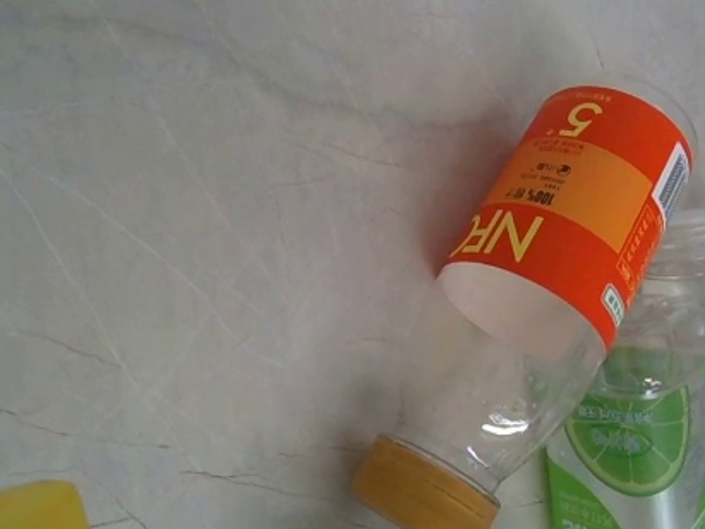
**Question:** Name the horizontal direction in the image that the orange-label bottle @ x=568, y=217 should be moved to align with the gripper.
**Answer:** left

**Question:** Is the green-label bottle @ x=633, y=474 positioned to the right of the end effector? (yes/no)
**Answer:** Yes.

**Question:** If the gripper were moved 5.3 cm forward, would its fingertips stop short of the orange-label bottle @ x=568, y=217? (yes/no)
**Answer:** Yes.

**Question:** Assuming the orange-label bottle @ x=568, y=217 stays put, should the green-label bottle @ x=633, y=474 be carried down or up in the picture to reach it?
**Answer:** up

